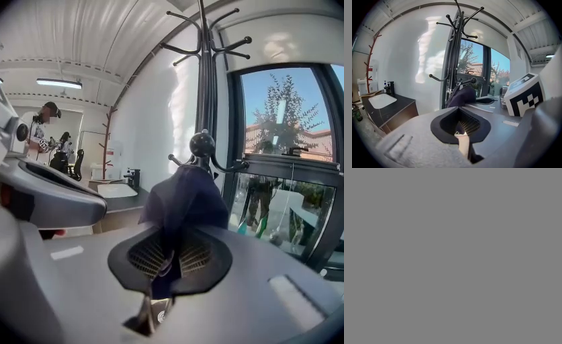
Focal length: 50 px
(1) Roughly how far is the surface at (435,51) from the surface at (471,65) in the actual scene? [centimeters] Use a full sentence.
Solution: The surface at (435,51) and the surface at (471,65) are 61.6 centimetres apart.
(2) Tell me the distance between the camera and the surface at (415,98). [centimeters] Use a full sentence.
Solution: The surface at (415,98) is at a depth of 44.7 centimetres.
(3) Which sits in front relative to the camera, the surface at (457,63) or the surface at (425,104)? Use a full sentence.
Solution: When the surface at (457,63) and the surface at (425,104) are compared by distance to the camera, the closer is the surface at (457,63).
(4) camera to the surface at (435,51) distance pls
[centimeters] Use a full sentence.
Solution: The surface at (435,51) lies at roughly 44.1 centimetres from the camera.
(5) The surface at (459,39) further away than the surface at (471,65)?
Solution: no
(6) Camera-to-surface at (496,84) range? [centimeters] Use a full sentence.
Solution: The surface at (496,84) lies at roughly 101.3 centimetres from the camera.
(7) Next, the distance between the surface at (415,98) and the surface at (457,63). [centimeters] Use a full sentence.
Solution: The real-world distance between the surface at (415,98) and the surface at (457,63) is approximately 59.0 centimetres.
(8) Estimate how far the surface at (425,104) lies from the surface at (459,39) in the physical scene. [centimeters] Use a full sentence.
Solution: The distance from the surface at (459,39) to the surface at (425,104) is 66.3 centimetres.
